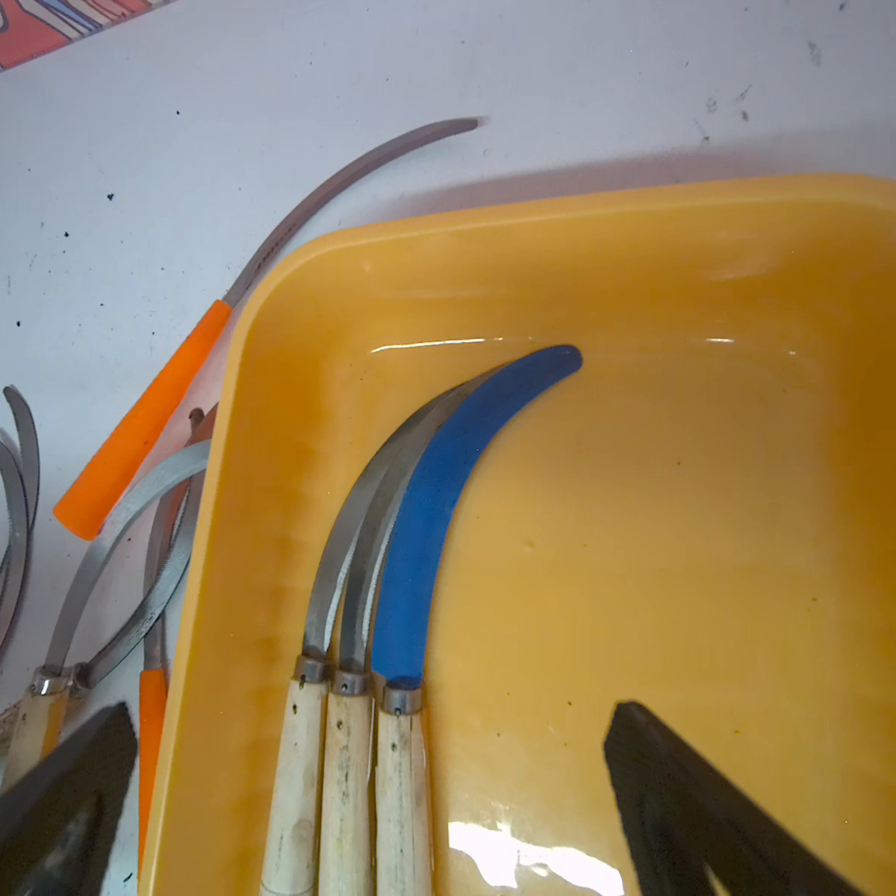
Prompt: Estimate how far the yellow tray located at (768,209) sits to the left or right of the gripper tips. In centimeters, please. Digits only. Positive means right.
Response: +12.2

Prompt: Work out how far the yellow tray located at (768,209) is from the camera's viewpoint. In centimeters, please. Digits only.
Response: 15.7

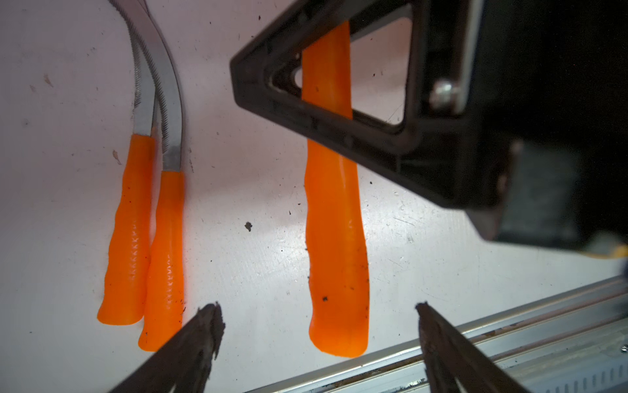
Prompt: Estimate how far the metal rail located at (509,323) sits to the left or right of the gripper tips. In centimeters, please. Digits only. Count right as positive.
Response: +20.1

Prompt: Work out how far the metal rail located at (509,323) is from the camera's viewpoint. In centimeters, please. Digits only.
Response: 22.6

